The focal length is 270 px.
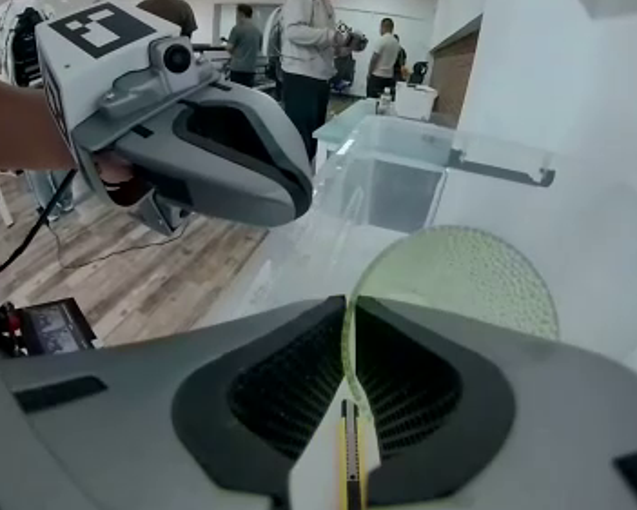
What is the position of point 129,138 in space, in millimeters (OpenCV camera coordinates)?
(-100, -53, 121)

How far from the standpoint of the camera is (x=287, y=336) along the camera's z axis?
8.8 centimetres

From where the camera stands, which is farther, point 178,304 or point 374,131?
point 178,304

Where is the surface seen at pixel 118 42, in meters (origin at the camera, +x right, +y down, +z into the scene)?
(-0.120, -0.109, 0.108)

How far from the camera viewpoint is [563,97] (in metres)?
0.379

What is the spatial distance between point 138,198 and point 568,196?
544 mm

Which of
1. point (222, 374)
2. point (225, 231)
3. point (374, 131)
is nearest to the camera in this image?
point (222, 374)

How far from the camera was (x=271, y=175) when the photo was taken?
0.122m

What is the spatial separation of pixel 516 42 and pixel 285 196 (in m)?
0.634

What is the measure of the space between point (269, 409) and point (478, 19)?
1.553m

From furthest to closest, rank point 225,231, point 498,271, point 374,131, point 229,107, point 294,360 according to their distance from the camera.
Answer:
point 225,231, point 374,131, point 229,107, point 498,271, point 294,360

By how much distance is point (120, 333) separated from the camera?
112.7 centimetres

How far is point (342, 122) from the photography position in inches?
52.79

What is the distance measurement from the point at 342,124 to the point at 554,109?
3.486 ft

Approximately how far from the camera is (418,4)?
293.4cm

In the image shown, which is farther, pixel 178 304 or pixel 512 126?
pixel 178 304

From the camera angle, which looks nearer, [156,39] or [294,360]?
[294,360]

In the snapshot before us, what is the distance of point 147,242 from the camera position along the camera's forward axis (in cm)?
156.4

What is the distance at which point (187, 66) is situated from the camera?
134 mm

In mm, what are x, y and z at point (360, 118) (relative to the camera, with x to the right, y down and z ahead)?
(234, -776, 1422)

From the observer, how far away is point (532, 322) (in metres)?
0.113

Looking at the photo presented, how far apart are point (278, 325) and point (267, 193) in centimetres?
5.6

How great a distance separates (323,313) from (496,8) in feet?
2.967
